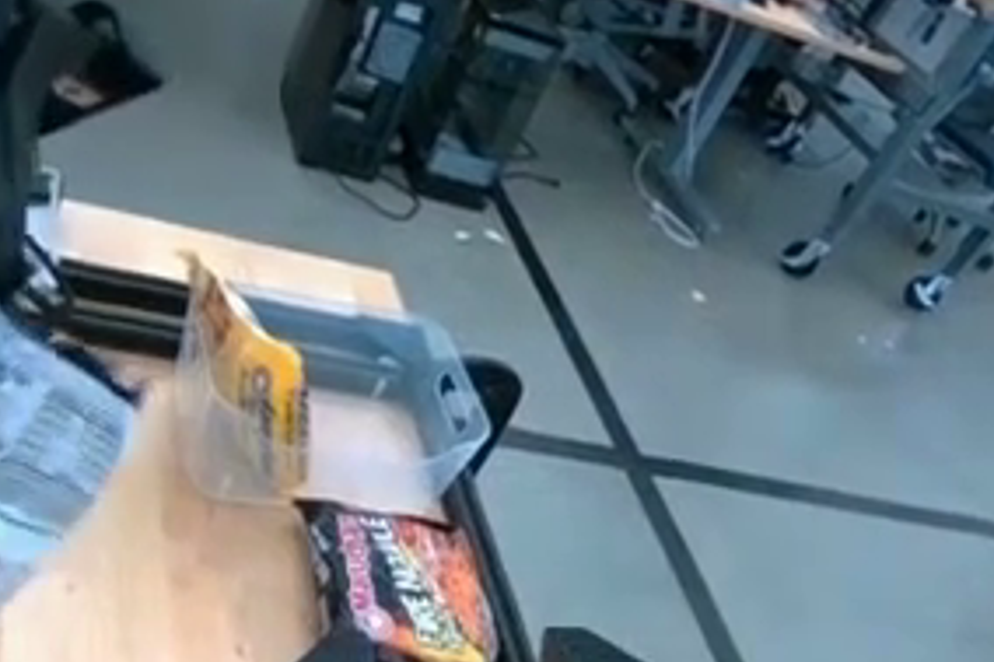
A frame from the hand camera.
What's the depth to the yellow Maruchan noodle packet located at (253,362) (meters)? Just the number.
0.679
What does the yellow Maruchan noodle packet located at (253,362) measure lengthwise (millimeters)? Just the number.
137
